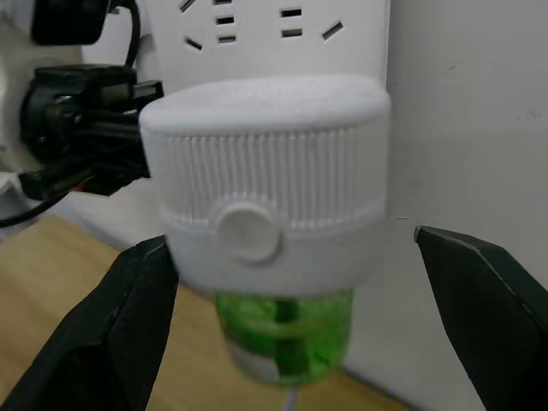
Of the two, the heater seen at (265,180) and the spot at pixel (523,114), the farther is the spot at pixel (523,114).
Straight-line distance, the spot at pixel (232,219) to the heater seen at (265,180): 1.0 cm.
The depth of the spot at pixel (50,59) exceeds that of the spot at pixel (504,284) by 9.4 cm.
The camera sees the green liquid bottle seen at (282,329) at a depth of 8.6 cm.
